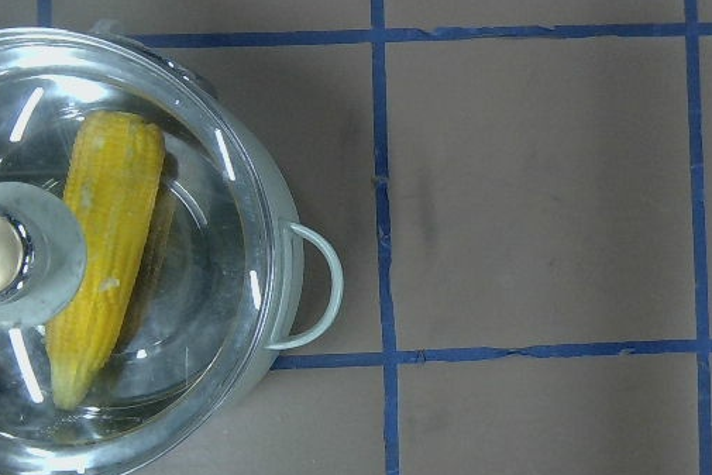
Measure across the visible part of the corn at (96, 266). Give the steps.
True span ~ 18.4 cm
Edge pixels: (68, 409), (128, 113)
Apparent span = sqrt((128 - 68)**2 + (409 - 113)**2) = 302 px
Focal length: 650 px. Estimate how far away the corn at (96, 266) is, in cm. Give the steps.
Depth = focal length * true span / apparent span = 650 * 18.4 / 302 = 39.6 cm
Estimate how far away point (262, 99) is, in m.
0.477
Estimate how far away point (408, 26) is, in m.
0.480
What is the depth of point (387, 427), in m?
0.483
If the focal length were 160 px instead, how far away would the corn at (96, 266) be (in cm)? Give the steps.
Depth = focal length * true span / apparent span = 160 * 18.4 / 302 = 9.7 cm
